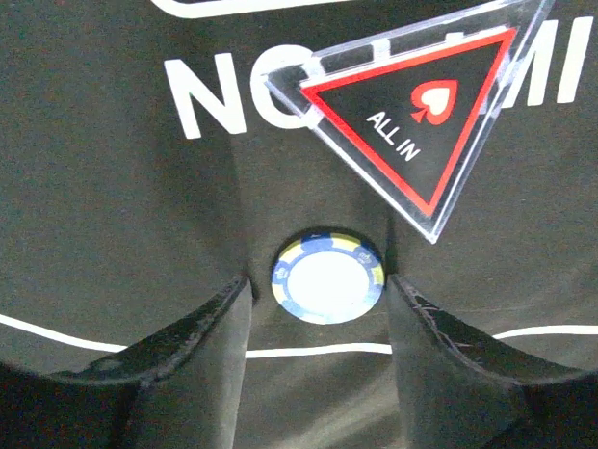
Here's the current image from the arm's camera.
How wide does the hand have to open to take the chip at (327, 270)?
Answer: The span of the chip at (327, 270) from edge to edge is 39 mm.
